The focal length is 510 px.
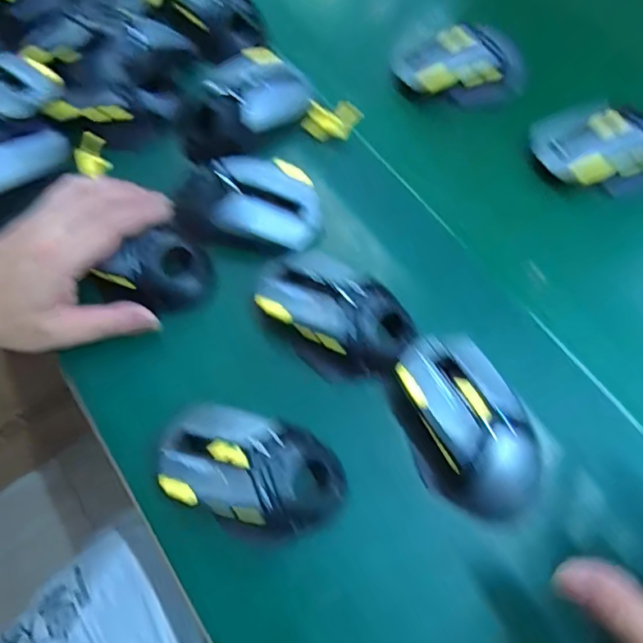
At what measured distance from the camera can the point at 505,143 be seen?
476mm

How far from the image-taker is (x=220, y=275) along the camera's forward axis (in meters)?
0.38

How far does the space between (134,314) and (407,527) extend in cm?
23.8

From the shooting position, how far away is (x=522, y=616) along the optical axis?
0.30 meters

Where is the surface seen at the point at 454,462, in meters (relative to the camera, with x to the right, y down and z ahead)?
(0.081, 0.086, 0.311)

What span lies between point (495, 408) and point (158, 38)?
402 mm

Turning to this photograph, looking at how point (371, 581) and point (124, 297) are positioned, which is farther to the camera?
point (124, 297)

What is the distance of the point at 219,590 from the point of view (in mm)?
314

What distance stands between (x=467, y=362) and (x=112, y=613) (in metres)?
0.34

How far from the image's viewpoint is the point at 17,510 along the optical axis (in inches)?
39.89

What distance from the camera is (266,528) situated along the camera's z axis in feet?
1.00

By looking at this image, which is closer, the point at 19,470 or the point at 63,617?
the point at 63,617

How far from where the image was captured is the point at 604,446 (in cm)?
39.2

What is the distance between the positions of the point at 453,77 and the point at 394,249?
0.16 metres

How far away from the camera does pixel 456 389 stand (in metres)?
0.32

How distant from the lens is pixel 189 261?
375 mm

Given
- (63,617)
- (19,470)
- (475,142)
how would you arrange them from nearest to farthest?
(63,617)
(475,142)
(19,470)

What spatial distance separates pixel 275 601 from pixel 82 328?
22.3cm

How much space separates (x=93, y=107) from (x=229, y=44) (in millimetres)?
126

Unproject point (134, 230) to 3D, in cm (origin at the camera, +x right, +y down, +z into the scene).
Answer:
(-13.2, -6.5, 36.0)

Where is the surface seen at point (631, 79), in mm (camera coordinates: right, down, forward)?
(696, -543, 1142)

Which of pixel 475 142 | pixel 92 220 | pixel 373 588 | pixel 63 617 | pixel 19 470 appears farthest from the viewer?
pixel 19 470
